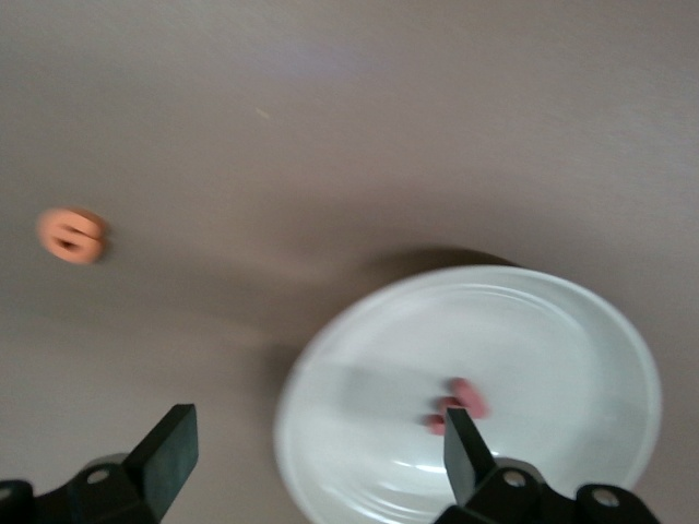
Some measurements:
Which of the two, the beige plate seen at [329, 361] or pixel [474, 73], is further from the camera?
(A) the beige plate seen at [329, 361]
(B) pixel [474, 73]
(A)
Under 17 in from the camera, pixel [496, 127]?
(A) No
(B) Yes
(B)
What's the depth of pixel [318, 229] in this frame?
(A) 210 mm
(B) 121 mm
(A)
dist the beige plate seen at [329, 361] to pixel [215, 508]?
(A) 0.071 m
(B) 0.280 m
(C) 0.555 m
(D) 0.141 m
(D)
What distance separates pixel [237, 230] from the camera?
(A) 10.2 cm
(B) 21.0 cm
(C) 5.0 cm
(B)
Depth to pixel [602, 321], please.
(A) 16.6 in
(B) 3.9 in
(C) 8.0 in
(C)
